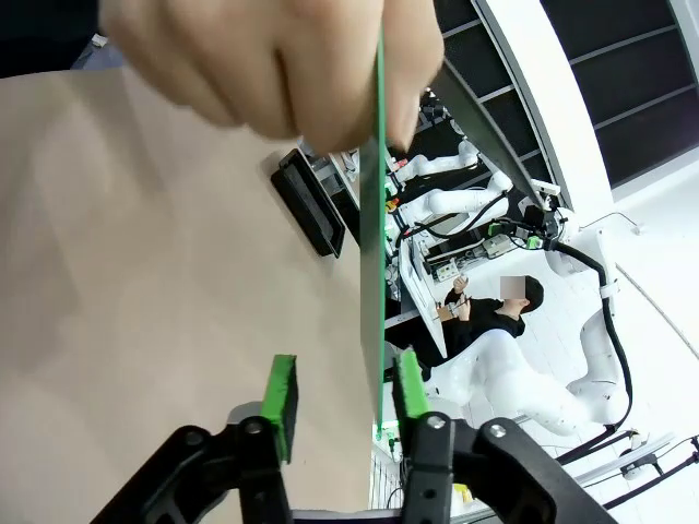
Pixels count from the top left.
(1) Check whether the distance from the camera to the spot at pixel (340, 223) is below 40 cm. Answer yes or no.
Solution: no
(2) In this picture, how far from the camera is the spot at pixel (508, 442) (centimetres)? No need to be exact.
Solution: 9 cm
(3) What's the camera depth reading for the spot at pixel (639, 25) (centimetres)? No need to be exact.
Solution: 331 cm
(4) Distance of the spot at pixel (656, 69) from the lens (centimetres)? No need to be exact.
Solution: 356 cm
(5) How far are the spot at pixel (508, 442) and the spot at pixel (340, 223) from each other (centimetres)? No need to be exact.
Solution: 70 cm
